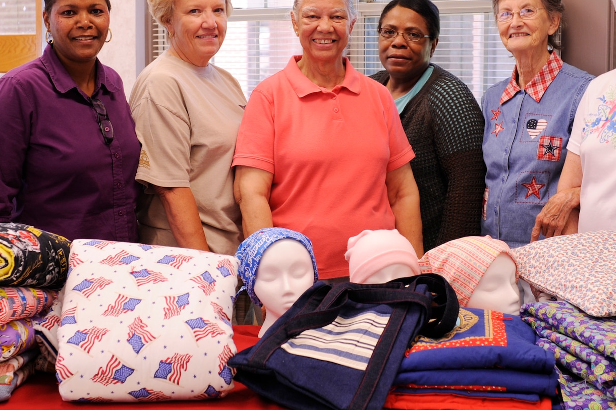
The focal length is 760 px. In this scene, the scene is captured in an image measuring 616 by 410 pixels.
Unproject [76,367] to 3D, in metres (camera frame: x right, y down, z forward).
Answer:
(-0.37, 0.26, 1.23)

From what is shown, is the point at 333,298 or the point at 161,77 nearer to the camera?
the point at 333,298

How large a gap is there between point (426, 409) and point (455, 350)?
110 mm

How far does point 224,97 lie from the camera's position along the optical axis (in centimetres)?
209

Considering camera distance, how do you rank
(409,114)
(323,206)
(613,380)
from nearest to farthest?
(613,380)
(323,206)
(409,114)

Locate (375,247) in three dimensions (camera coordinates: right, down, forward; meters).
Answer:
(0.13, 0.08, 1.44)

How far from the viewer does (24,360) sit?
134 cm

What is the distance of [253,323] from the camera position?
206 centimetres

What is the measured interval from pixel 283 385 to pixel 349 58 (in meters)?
2.07

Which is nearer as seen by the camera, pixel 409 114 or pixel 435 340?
pixel 435 340

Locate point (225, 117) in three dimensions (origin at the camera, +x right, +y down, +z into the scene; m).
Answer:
(-0.22, -0.23, 2.02)

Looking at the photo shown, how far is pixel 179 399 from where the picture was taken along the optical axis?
4.19ft

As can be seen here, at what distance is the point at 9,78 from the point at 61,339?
0.80 meters

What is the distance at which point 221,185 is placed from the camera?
77.3 inches

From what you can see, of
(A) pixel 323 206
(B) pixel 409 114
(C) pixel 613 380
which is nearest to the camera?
(C) pixel 613 380

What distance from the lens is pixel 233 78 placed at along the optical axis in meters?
2.22

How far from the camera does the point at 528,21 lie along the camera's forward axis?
2.20 metres

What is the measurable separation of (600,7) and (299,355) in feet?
5.94

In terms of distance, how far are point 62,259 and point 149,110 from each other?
0.63 metres

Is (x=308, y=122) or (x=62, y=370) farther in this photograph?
(x=308, y=122)

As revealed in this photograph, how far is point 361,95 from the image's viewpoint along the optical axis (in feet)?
6.42

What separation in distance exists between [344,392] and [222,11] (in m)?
1.28

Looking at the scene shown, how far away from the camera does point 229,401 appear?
1296 millimetres
